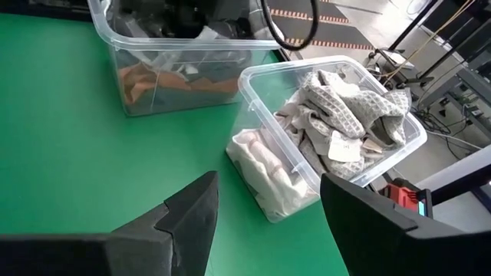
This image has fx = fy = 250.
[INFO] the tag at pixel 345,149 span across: 0.024 metres
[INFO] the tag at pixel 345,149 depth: 0.234 metres
